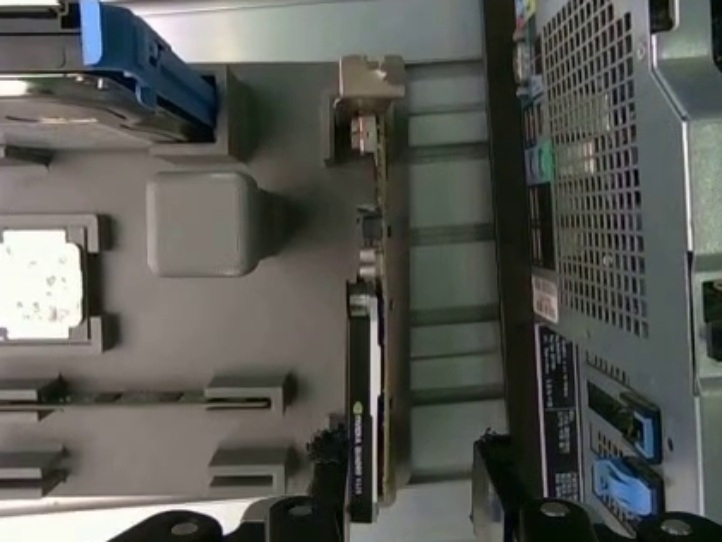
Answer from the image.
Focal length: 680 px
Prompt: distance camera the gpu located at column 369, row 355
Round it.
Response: about 25 centimetres

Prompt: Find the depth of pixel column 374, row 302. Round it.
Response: about 25 centimetres

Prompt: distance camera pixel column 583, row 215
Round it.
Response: about 24 centimetres

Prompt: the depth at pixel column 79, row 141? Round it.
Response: about 28 centimetres

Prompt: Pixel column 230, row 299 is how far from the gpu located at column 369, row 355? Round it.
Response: about 10 centimetres

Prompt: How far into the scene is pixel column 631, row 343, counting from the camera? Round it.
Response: about 20 centimetres

